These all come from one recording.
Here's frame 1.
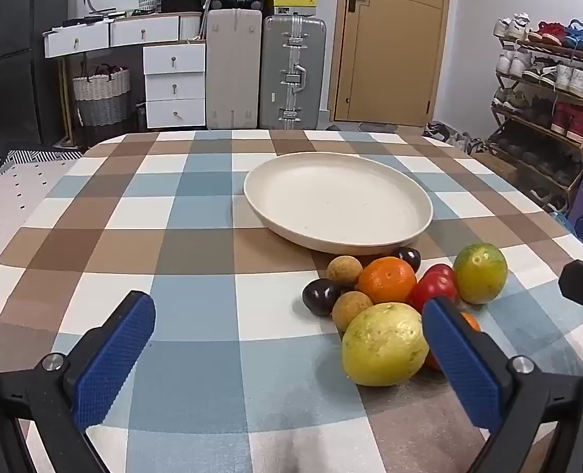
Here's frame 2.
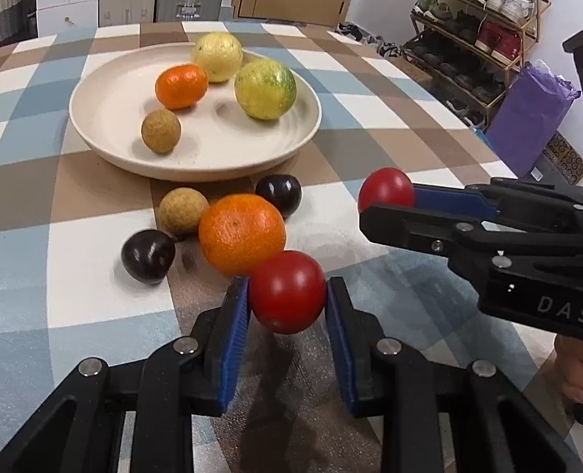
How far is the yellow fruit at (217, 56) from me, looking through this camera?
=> 27 centimetres
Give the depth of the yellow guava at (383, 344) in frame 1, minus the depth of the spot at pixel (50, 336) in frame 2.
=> 5 centimetres
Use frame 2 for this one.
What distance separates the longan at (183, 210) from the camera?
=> 17 centimetres
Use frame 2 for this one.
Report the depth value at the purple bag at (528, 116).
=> 111 centimetres
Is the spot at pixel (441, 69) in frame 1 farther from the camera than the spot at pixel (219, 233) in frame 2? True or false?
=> true
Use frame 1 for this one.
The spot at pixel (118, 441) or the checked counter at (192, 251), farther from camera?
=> the checked counter at (192, 251)
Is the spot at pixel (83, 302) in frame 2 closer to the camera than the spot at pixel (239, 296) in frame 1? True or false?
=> true
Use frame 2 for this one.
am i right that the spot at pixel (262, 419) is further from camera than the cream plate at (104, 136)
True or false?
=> false
